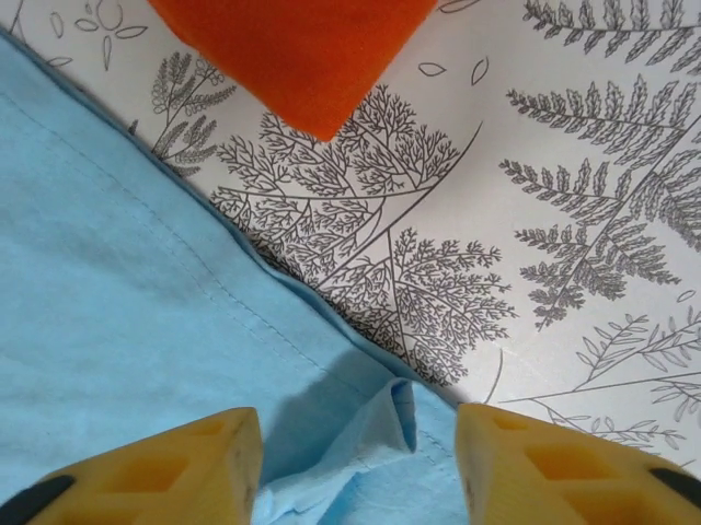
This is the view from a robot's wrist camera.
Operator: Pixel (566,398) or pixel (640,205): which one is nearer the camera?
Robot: pixel (640,205)
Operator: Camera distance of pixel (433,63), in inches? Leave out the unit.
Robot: 4.4
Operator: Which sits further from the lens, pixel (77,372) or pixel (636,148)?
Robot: pixel (77,372)
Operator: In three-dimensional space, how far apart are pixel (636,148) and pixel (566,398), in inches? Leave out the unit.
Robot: 3.3
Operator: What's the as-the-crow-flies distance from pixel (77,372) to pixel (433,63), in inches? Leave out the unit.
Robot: 7.2
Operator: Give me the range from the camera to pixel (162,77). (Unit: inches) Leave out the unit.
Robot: 4.9
